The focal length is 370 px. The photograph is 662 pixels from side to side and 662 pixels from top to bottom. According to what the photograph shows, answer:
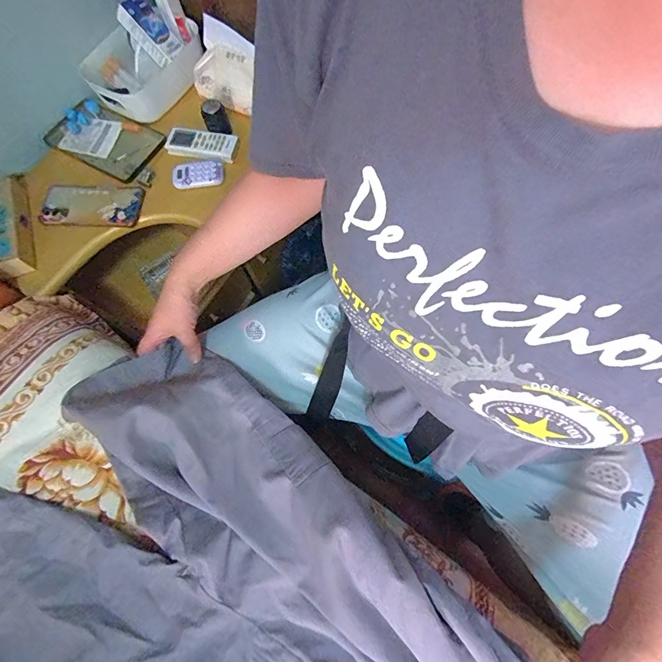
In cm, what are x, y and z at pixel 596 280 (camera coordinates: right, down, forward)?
(13.3, -2.5, 18.7)

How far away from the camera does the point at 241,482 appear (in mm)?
423

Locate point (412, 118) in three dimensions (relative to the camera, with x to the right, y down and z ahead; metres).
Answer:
(0.043, -0.111, 0.195)

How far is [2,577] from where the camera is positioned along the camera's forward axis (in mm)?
421

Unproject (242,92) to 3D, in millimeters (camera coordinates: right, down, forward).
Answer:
(-156, -420, 659)

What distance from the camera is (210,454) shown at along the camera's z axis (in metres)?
0.427

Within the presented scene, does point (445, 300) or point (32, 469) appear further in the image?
point (32, 469)

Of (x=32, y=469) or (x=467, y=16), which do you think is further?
(x=32, y=469)

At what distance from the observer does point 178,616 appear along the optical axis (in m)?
0.406

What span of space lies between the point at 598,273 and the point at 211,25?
29.04 inches

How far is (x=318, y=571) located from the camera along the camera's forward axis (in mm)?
386

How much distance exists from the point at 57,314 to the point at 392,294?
551mm

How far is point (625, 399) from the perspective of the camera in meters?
0.197

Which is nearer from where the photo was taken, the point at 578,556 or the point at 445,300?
the point at 445,300

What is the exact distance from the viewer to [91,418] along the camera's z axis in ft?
1.360

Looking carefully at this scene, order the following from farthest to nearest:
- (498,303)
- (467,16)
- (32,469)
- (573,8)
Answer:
(32,469)
(498,303)
(467,16)
(573,8)

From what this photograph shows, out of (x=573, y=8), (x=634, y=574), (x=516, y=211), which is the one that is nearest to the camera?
(x=573, y=8)

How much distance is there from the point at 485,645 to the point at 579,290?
329mm

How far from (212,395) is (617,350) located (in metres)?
0.393

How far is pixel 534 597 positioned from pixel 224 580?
1.796 feet

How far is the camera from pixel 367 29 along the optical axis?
18.9 centimetres

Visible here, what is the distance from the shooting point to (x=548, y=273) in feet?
0.646

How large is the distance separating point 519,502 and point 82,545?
0.514 metres
